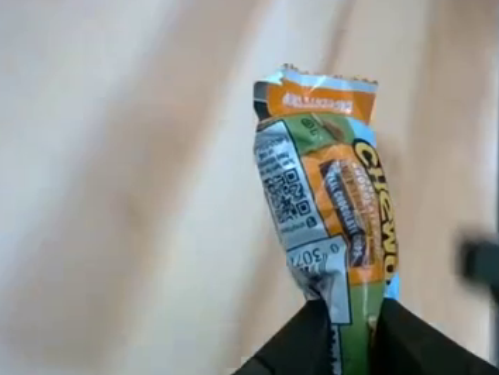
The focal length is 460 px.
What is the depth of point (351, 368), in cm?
9.2
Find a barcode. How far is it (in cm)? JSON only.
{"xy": [285, 191], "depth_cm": 9.8}
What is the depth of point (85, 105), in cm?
17.4
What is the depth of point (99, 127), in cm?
17.3
